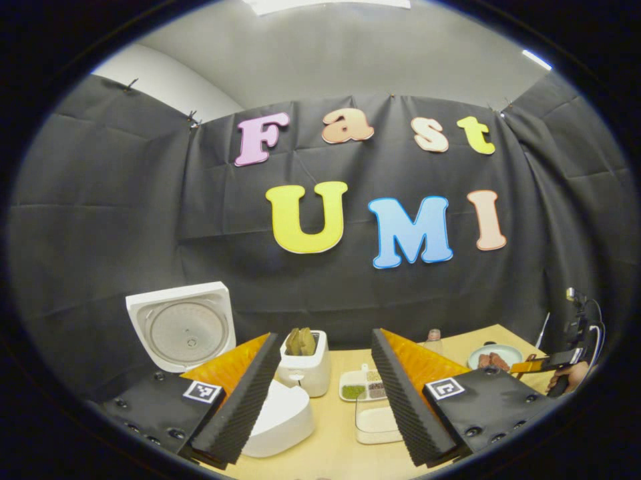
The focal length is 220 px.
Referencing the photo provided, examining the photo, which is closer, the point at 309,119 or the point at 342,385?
the point at 342,385

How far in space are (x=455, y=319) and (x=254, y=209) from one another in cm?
110.1

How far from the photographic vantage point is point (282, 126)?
93.6 centimetres

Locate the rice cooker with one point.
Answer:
(277, 417)

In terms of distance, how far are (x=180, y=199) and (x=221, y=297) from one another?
804mm

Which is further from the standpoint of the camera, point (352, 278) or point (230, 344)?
point (352, 278)

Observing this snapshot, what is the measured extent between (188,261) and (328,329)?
77.8cm

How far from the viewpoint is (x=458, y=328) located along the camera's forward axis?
0.773m

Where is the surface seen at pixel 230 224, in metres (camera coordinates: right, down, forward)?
(-0.418, -0.084, 0.927)

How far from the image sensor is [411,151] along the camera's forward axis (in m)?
0.841

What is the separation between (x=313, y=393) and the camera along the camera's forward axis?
0.479 metres

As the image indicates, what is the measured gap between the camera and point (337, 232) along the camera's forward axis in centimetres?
88.2

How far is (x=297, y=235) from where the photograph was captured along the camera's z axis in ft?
2.945

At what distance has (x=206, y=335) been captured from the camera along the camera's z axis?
1.423 feet

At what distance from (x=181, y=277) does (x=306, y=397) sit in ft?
2.924

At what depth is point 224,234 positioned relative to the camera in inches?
36.42

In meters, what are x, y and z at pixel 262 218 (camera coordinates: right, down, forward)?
(-0.260, -0.110, 0.917)

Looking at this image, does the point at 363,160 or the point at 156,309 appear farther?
the point at 363,160
